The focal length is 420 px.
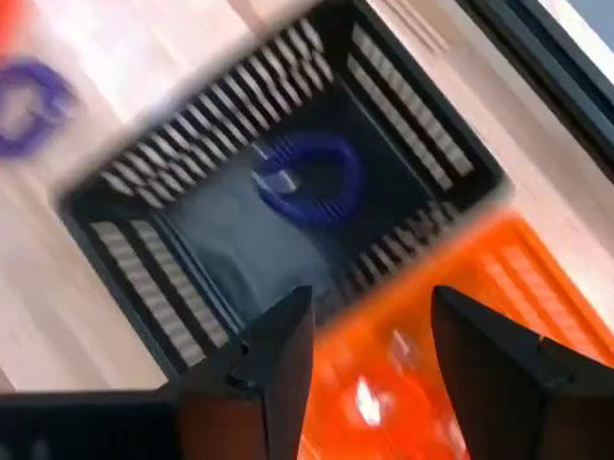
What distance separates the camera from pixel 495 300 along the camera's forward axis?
0.504 feet

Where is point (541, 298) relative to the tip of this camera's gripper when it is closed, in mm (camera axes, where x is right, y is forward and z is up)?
(71, 45, -7)

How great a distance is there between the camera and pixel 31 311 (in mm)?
239

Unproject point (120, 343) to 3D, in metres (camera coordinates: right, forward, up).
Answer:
(-0.100, 0.231, -0.061)

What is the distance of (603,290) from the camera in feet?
0.636

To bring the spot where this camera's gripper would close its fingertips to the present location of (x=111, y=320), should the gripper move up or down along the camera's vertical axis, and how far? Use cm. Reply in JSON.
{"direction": "down", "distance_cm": 2.9}

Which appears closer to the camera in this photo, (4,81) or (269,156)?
(269,156)

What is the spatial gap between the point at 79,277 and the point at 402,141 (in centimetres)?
18.7

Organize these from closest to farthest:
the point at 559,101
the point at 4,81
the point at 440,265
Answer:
the point at 440,265, the point at 559,101, the point at 4,81

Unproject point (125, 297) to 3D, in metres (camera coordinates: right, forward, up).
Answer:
(-0.074, 0.175, -0.027)

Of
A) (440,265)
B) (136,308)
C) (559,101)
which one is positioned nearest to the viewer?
(440,265)

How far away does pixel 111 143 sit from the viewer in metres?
0.238

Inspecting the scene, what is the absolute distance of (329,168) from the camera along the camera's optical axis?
21.3cm

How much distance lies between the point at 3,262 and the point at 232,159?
142 mm

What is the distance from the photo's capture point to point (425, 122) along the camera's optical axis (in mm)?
176

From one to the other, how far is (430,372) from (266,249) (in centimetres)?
10.3

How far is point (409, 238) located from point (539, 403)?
0.153 meters

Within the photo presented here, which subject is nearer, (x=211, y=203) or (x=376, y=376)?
(x=376, y=376)

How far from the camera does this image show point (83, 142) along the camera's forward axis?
23.9cm

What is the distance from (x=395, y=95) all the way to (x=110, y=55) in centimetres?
16.5

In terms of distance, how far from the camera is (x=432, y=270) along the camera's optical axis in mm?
154

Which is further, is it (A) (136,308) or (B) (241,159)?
(B) (241,159)

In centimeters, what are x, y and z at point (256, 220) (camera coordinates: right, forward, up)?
(-2.6, 22.0, 0.5)

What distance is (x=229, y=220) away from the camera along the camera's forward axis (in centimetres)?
22.1

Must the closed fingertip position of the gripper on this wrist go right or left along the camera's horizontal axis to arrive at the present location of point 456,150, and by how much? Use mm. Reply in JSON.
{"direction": "right", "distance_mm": 43}

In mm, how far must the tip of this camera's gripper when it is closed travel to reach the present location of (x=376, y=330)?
52

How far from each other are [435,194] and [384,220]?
29 millimetres
